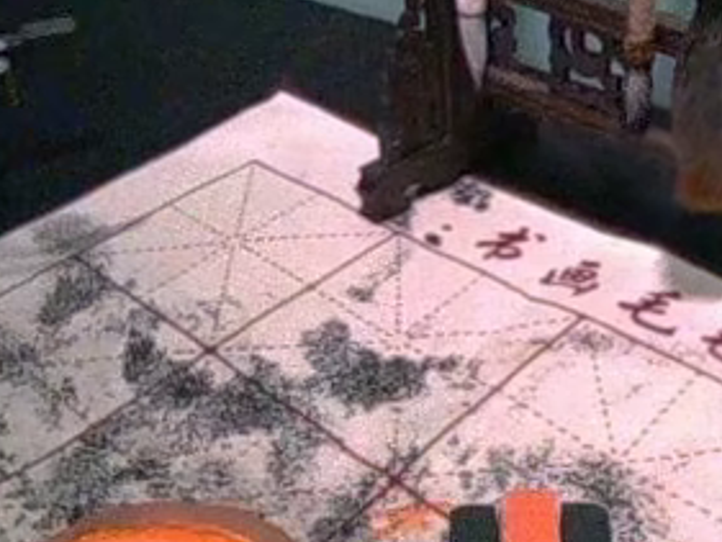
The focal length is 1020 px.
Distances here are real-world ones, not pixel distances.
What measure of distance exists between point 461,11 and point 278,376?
157 mm

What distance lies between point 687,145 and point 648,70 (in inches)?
1.66

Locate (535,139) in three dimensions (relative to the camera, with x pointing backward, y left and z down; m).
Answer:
(-0.480, -0.085, -0.063)

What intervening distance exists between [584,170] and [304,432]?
19.0 cm

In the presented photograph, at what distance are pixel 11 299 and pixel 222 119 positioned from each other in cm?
15.6

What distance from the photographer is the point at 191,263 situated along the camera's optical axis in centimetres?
43.6

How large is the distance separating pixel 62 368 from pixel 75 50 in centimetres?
30.7

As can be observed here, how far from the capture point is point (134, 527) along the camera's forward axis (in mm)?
304

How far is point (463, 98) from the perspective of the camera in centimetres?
43.5

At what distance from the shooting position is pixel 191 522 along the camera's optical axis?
0.30m

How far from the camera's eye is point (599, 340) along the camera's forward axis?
360mm

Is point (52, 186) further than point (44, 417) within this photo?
Yes

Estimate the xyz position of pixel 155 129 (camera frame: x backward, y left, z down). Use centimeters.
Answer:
(-53.8, 10.5, -7.4)

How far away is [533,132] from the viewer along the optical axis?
0.48 meters

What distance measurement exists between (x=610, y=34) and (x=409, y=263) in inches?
4.92

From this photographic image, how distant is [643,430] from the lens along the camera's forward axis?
325mm

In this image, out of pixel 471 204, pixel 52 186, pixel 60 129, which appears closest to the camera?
pixel 471 204

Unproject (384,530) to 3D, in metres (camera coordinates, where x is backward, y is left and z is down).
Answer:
(-0.311, -0.008, 0.078)

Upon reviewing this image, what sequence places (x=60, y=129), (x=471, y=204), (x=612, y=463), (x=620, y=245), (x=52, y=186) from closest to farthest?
(x=612, y=463)
(x=620, y=245)
(x=471, y=204)
(x=52, y=186)
(x=60, y=129)

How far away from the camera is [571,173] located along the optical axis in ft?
1.49

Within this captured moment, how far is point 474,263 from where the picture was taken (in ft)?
1.35

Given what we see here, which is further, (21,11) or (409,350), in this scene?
(21,11)
